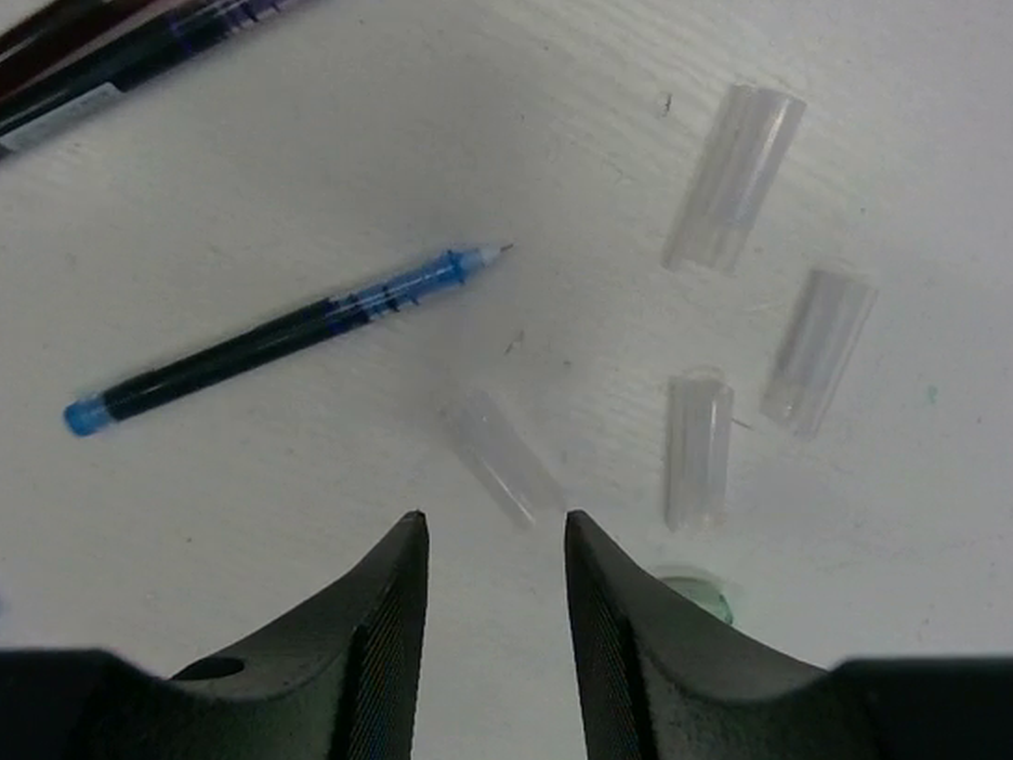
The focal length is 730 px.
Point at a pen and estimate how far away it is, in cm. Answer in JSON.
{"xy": [329, 316], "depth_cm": 18.2}
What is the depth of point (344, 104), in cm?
16.4
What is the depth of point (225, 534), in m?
0.211
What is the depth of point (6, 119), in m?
0.159
